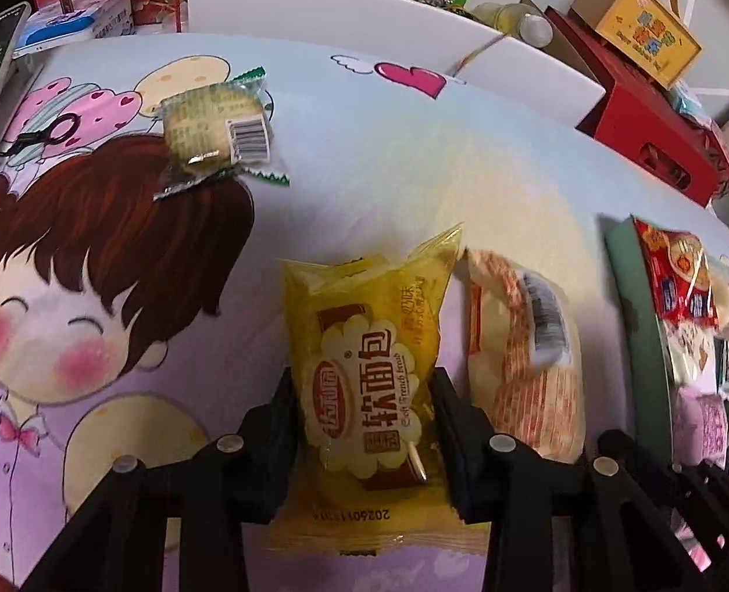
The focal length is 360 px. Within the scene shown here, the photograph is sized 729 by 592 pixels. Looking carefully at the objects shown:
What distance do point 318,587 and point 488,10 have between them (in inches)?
25.40

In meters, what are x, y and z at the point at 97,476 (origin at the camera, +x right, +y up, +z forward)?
(-0.096, -0.066, 0.090)

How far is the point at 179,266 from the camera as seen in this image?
13.0cm

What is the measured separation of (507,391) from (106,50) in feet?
1.110

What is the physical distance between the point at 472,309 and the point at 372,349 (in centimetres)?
7.4

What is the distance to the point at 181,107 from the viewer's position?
13.8 cm

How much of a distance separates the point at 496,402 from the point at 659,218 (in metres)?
0.303

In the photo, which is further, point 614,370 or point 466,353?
point 614,370

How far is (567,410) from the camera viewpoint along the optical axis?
106mm

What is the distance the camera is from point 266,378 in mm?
123

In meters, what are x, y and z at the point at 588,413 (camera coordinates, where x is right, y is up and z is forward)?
(0.117, -0.062, 0.153)

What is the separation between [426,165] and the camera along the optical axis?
0.607 feet

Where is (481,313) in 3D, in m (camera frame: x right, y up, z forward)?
(0.048, -0.007, 0.143)

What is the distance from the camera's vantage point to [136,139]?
0.483 ft

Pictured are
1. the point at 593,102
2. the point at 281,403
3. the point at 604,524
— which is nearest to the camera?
the point at 604,524

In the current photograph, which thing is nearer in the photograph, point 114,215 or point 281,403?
point 281,403

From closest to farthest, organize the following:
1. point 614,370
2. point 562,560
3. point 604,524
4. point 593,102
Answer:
point 604,524
point 562,560
point 614,370
point 593,102

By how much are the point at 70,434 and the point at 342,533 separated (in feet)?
0.342

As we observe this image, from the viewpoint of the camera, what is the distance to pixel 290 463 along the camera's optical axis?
83 millimetres

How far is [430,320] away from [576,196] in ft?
0.646

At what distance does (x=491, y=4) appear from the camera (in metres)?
0.397

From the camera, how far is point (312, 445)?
0.283ft

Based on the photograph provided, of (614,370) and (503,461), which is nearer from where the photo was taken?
(503,461)
